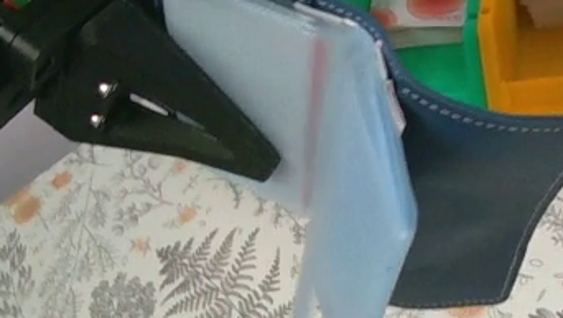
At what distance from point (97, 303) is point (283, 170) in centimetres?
36.6

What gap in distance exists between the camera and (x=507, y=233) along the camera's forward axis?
0.21m

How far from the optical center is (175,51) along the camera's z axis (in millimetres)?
234

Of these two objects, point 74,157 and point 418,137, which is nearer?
point 418,137

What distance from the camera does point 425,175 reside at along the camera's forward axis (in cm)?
19.9

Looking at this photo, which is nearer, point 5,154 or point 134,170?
point 134,170

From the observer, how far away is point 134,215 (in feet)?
2.03

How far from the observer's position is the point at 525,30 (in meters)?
0.54

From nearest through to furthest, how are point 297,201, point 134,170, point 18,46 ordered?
point 18,46
point 297,201
point 134,170

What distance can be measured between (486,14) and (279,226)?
21.7cm

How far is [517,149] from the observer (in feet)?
0.60

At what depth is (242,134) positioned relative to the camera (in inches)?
9.67

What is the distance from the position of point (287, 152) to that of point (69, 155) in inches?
20.04

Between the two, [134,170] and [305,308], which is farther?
[134,170]

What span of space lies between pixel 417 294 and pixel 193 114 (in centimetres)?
9.8

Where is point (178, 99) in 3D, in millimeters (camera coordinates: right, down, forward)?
(-33, -20, 238)

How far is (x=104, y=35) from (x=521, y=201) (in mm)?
136

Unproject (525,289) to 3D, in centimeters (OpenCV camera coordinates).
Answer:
(14.9, 7.9, 41.7)

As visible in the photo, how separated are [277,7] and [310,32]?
0.01 metres

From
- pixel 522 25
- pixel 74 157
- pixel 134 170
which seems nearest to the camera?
pixel 522 25

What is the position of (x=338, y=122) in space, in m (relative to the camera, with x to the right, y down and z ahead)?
(0.017, -0.011, 0.207)

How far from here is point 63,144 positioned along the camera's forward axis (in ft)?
2.50

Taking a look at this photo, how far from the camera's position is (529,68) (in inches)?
20.28
